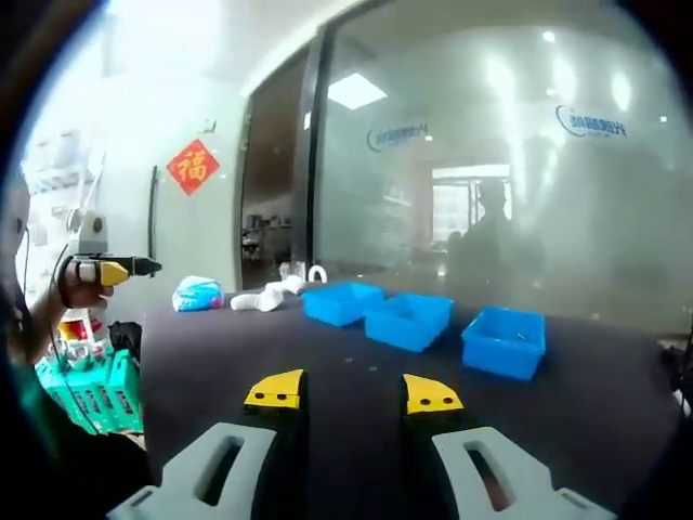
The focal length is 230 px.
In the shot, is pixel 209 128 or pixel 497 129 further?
pixel 209 128

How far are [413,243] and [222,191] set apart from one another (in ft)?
4.901

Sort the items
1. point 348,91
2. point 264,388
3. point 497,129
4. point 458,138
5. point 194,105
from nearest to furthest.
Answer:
point 264,388
point 497,129
point 458,138
point 348,91
point 194,105

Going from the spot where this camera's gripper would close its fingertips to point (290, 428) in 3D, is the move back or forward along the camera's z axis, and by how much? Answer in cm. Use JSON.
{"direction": "back", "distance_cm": 7.1}

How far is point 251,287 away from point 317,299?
1.456m

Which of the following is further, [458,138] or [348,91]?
[348,91]

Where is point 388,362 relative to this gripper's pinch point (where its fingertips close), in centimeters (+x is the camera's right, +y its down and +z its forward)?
(3.0, 8.0, 17.7)

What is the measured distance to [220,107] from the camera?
49.23 inches

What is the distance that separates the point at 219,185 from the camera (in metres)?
1.409

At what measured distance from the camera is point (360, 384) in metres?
0.254

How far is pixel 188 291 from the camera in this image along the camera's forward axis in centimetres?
45.8

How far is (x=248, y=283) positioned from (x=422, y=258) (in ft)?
4.823

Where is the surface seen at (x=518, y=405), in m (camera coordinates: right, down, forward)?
(0.177, 0.155, 0.175)

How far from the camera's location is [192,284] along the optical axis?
0.473m

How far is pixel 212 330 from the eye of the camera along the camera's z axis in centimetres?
36.4

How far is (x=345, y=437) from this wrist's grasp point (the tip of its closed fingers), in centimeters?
10.8

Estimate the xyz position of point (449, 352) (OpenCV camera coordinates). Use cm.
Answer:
(14.3, 13.4, 32.4)

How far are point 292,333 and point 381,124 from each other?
28.38 inches

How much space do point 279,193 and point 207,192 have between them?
2.161 ft

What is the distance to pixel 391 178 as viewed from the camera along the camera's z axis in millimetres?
703

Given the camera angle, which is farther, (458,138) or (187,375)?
(458,138)

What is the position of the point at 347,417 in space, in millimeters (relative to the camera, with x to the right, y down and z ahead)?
(-12, 150, 193)

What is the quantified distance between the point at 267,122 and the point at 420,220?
1363 millimetres

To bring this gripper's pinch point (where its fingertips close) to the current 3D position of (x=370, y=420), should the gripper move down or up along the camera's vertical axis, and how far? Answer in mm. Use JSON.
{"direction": "down", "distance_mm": 96}

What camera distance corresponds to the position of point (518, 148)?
43.6 centimetres

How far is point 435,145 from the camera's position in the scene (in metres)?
0.586

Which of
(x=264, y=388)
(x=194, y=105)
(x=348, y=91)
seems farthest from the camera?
(x=194, y=105)
